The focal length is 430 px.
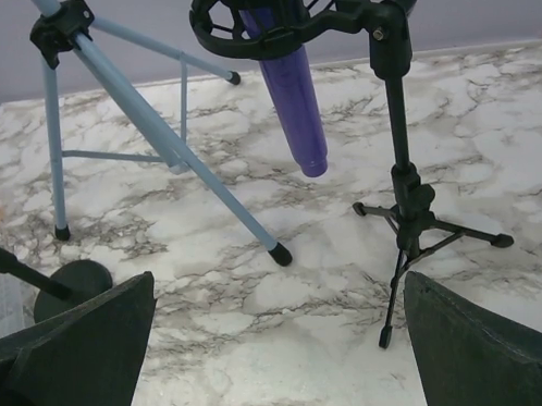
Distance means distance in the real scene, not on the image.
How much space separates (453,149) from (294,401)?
34.2 centimetres

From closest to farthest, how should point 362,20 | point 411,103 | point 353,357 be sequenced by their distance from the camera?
point 362,20 → point 353,357 → point 411,103

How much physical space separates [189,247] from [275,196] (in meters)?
0.130

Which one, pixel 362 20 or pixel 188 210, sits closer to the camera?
pixel 362 20

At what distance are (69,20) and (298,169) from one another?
30.2cm

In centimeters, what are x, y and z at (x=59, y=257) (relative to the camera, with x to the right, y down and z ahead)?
(-30.5, 7.9, 62.6)

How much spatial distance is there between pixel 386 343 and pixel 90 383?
34.9cm

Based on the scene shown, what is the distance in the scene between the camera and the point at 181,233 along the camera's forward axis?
1.889 ft

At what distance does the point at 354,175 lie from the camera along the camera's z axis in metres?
0.536

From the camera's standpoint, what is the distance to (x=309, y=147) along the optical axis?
354mm

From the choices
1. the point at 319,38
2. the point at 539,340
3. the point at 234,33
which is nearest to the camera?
the point at 539,340

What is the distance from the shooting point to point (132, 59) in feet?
2.549

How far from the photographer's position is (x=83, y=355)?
10.0 cm

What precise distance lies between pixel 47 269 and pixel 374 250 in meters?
0.463

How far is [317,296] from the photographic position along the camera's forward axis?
46.1 cm

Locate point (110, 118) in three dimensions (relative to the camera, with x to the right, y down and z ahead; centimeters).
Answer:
(-28.4, -15.0, 78.1)

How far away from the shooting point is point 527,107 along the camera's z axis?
509mm

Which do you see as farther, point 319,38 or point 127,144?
point 127,144

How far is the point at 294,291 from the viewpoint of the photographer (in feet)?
1.555

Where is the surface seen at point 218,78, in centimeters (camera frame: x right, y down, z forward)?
(-8.9, -21.0, 74.3)

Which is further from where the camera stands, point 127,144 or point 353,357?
point 127,144

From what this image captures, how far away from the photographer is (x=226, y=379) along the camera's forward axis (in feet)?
1.451

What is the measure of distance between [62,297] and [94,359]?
502 millimetres
